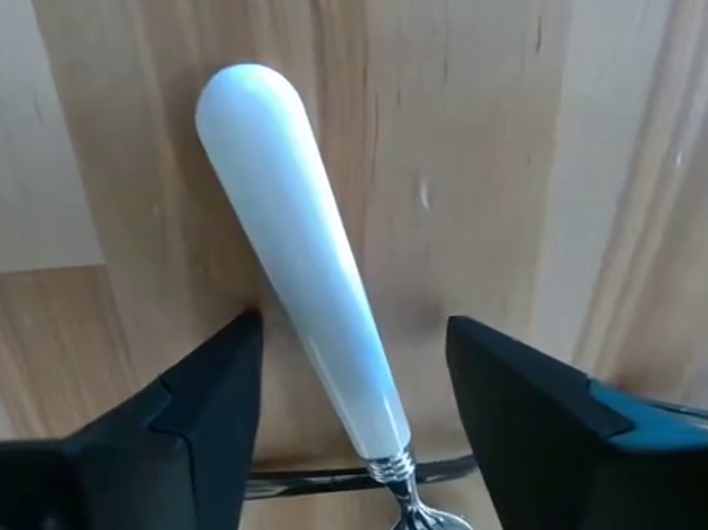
Query: How far are the gripper fingertips from the white-handled fork located at (296, 263)?
1) 64mm
2) 133mm
3) 31mm
4) 15mm
Result: 3)
